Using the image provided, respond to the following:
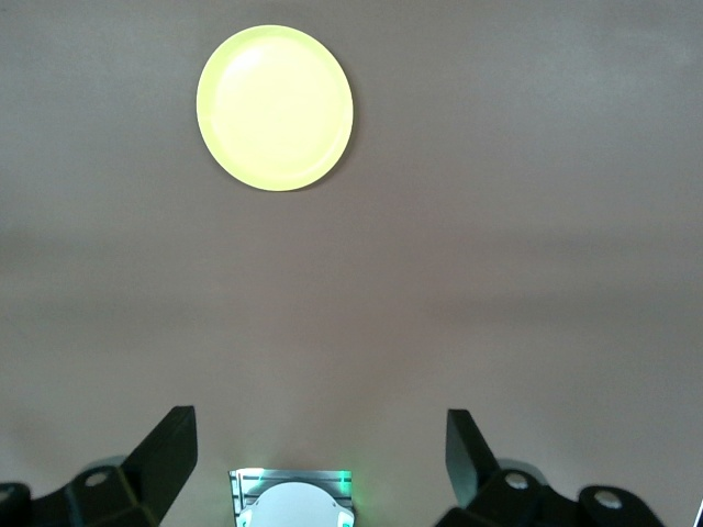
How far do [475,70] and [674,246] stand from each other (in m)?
0.355

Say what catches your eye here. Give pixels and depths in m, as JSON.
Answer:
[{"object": "yellow plate", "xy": [276, 108], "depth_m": 0.511}]

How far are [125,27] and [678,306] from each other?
31.36 inches

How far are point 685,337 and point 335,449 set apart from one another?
21.21 inches

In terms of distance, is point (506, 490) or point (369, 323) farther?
point (369, 323)

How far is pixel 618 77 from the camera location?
499 mm

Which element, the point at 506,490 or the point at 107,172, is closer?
the point at 506,490

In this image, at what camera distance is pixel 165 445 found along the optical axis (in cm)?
12.4

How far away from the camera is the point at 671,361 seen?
0.610m

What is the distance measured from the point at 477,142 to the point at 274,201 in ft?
0.873

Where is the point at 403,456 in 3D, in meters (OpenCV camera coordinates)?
(0.078, 0.301, 0.666)

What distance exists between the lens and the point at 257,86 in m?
0.503

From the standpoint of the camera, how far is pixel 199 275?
22.83 inches

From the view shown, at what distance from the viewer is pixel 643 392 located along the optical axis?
2.054 ft

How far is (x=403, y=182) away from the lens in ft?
1.770

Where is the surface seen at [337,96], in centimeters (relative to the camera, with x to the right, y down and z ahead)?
(-2.0, -20.1, 50.4)

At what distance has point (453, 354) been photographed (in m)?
0.611

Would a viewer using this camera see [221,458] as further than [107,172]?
Yes
